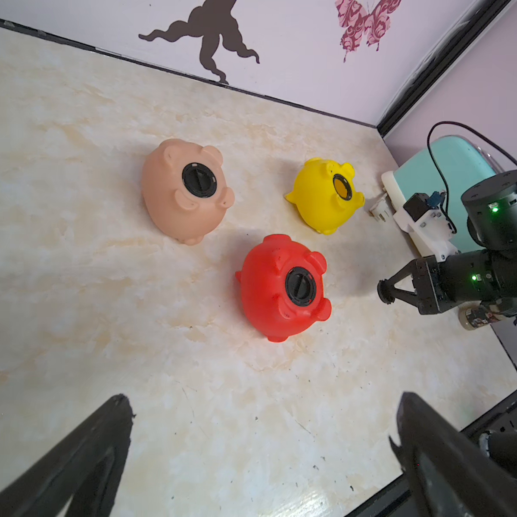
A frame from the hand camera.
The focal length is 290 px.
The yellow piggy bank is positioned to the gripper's right.
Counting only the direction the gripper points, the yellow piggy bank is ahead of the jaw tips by 37.9cm.
